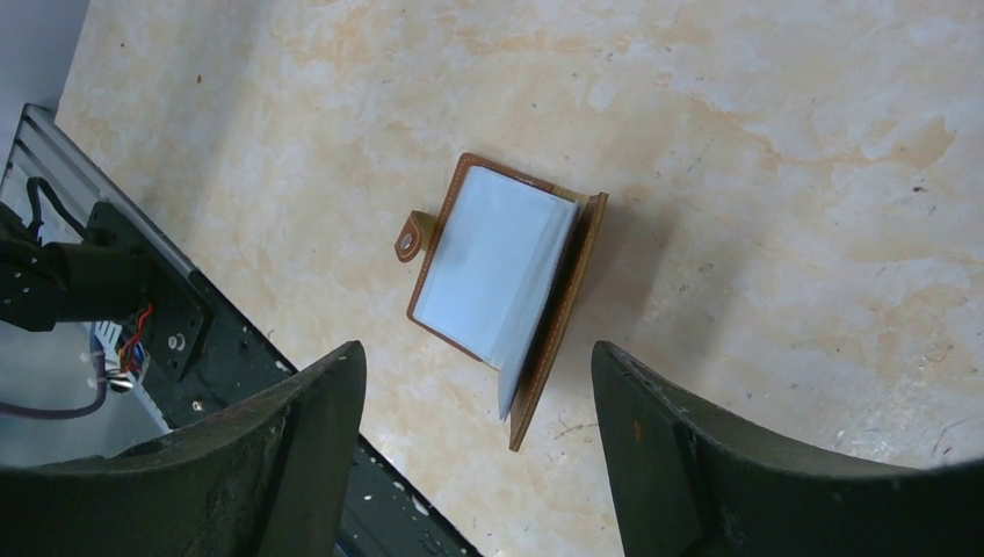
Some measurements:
Along where the gripper points, the separation between its tips and the black rail seen at (246, 346) is 12.5 centimeters.
The distance between the lens and the card holder seen at (499, 290) is 26.6 centimeters.
Measured against the claw, the black rail seen at (246, 346) lies left.
